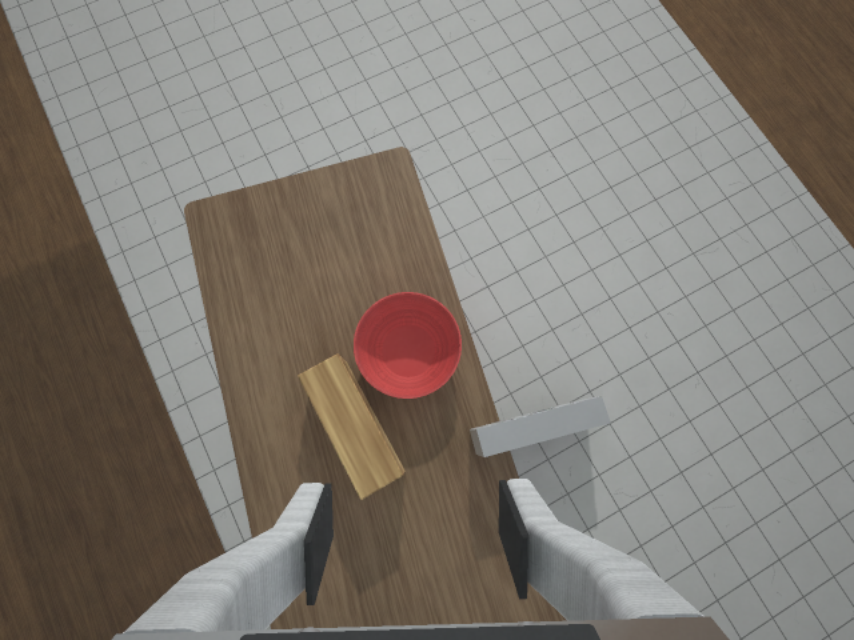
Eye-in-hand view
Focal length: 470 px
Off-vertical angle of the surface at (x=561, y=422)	90°
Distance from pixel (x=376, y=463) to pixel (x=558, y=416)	13.4 cm
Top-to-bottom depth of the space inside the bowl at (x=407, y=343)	3.2 cm
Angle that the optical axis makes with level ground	77°
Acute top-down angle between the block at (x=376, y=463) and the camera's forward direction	34°
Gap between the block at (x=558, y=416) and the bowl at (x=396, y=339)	4.0 cm
